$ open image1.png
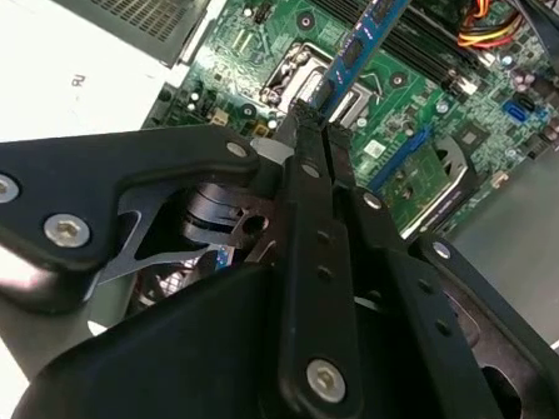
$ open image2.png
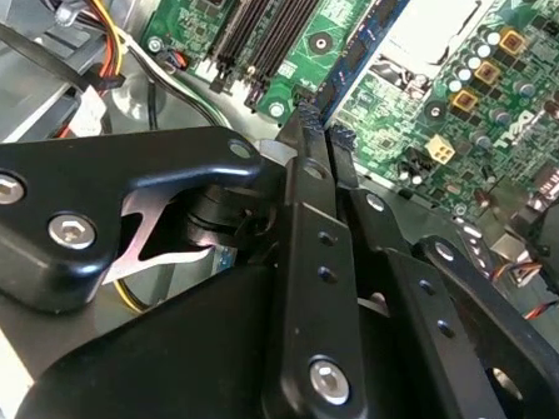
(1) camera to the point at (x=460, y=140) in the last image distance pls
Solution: 280 mm
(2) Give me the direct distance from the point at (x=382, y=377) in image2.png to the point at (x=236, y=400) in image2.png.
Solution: 25 mm
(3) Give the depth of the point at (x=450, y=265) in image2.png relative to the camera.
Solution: 115 mm
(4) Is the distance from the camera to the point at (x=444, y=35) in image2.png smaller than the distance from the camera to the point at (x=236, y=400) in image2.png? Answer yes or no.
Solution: no
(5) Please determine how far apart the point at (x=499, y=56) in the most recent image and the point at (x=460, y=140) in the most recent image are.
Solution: 50 mm
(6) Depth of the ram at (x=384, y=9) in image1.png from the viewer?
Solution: 158 mm
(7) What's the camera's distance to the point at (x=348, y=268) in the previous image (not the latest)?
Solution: 90 mm
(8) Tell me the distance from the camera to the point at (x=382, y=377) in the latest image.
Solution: 79 mm
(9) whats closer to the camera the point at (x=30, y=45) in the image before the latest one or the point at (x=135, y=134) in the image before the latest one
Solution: the point at (x=135, y=134) in the image before the latest one
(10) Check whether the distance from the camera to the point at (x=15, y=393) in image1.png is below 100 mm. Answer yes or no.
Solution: yes
